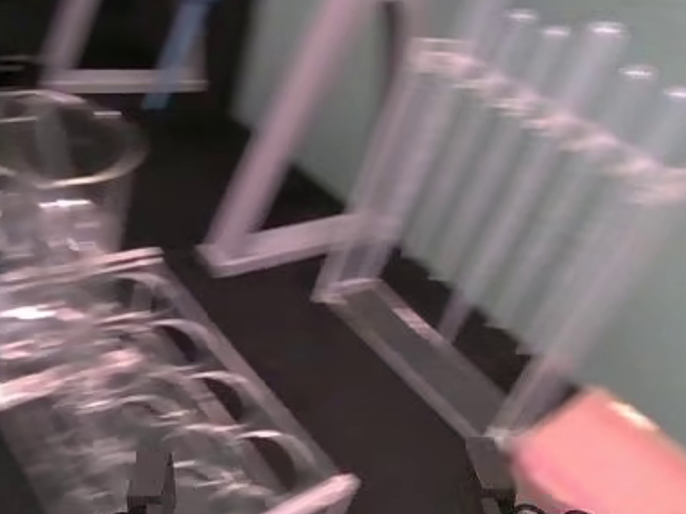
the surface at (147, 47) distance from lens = 77.2 centimetres
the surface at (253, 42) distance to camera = 108.5 centimetres
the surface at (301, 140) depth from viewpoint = 106.7 centimetres
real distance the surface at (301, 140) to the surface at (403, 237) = 23.0 centimetres
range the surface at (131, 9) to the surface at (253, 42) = 19.8 centimetres
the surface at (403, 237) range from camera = 96.7 centimetres
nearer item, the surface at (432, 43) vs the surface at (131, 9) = the surface at (432, 43)
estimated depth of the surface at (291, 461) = 36.1 centimetres
